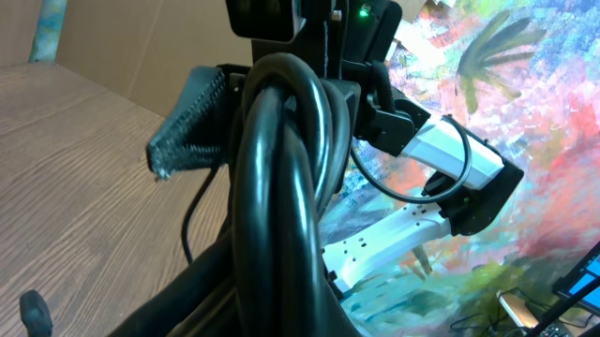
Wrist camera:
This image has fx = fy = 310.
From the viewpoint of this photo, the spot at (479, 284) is 1273 millimeters away.
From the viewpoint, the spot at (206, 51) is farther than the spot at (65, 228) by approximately 358 millimeters.
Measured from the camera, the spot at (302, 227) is 63 millimeters away.
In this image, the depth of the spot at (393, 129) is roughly 290 millimeters.
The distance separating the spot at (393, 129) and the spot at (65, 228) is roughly 517 millimeters.
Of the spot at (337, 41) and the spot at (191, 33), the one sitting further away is the spot at (191, 33).
